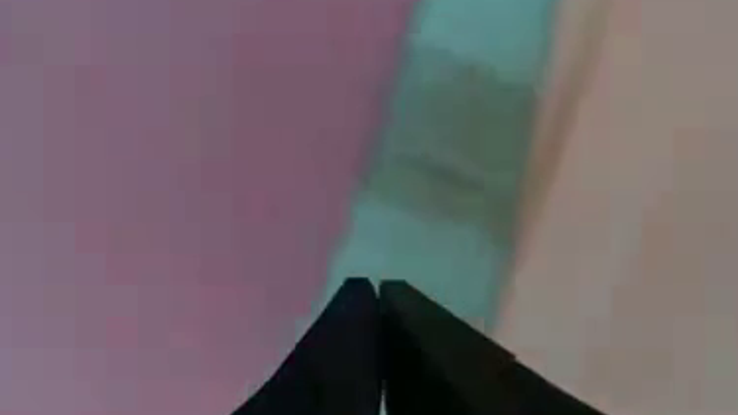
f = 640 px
Calculate the distance from the spot at [217, 69] to the spot at [12, 390].
1: 13.3 cm
2: 6.6 cm
3: 9.4 cm
4: 4.7 cm

3: 9.4 cm

Estimate the camera's range to the spot at [298, 282].
1: 8.9 cm
2: 13.6 cm

2: 13.6 cm

Tell me the distance between the camera and the spot at [471, 355].
1: 4.7 cm
2: 12.8 cm
3: 2.8 cm
4: 7.7 cm

4: 7.7 cm

The spot at [217, 69] — depth?
1: 13.3 cm
2: 25.5 cm

1: 13.3 cm

